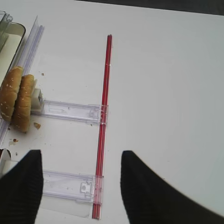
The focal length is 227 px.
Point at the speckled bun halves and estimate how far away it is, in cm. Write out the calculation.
Position in the image: (19, 98)
Opposite edges: (12, 124), (19, 66)
Size in the image = sqrt((19 - 12)^2 + (124 - 66)^2) = 58 px
True size: about 8.8 cm
Depth = focal length * true size / size in the image = 227 * 8.8 / 58 = 34.4 cm
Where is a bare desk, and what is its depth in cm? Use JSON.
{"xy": [164, 93], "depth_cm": 43.9}
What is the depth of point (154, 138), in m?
0.380
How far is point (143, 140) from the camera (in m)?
0.377
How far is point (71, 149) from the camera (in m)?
0.361
